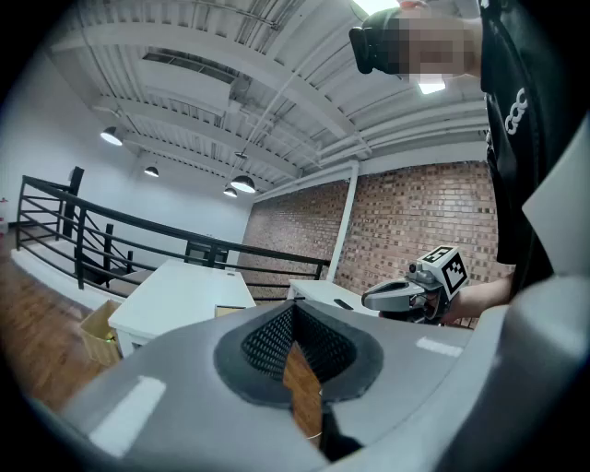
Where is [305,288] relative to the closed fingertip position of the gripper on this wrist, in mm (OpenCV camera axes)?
(107, 463, 1130)

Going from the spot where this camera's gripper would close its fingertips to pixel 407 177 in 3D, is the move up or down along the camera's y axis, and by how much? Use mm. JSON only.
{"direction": "up", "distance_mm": 731}

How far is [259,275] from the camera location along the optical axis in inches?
157.13

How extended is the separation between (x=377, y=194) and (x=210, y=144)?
392.4 cm

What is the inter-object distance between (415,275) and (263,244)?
4272 millimetres

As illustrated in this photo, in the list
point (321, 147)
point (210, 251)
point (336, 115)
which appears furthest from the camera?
point (321, 147)

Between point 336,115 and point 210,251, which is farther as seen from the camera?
point 336,115

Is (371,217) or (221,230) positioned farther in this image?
(221,230)

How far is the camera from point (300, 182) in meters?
3.152

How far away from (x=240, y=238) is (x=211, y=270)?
5.186 m

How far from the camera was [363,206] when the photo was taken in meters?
1.821

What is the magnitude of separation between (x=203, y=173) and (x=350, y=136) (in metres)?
5.504

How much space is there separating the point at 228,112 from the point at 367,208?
280.0 centimetres

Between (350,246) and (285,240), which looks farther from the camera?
(285,240)

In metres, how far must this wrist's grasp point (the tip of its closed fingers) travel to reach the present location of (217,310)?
0.624

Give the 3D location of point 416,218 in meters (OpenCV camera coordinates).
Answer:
(1.337, -0.152, 1.218)

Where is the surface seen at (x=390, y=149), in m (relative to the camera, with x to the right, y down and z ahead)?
(1.408, -1.208, 1.594)

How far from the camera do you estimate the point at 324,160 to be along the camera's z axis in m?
2.135

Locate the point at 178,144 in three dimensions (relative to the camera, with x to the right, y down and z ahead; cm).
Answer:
(-337.1, -260.9, 295.8)

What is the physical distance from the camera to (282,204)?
3.915 meters

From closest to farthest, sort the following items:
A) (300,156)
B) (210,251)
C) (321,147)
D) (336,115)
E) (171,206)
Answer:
(210,251) < (336,115) < (321,147) < (300,156) < (171,206)

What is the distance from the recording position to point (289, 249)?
3.109 metres

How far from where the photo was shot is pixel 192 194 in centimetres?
459.5

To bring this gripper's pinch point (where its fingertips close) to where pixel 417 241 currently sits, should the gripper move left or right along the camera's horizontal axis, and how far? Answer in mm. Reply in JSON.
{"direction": "right", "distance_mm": 1289}

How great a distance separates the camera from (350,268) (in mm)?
1765

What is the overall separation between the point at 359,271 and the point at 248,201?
5446mm

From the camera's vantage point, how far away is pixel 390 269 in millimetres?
1343
